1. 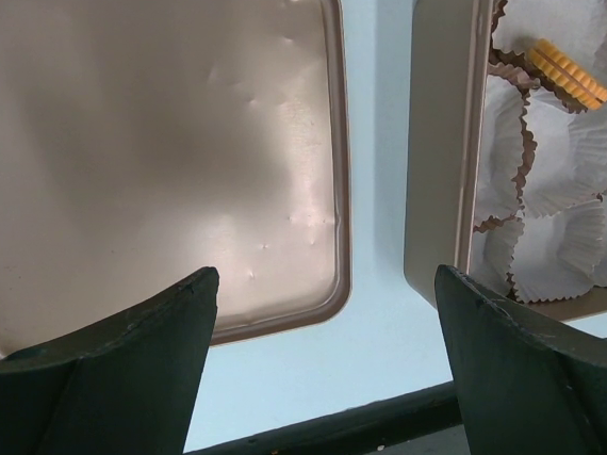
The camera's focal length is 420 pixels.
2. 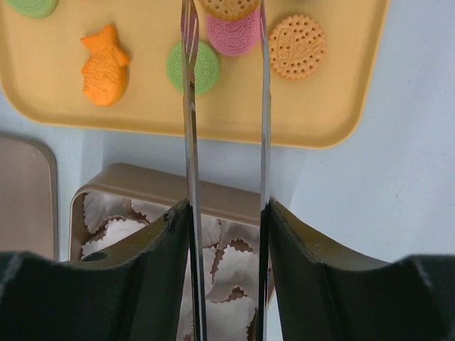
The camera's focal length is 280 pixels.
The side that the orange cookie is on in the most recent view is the right.
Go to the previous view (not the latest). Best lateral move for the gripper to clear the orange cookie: left.
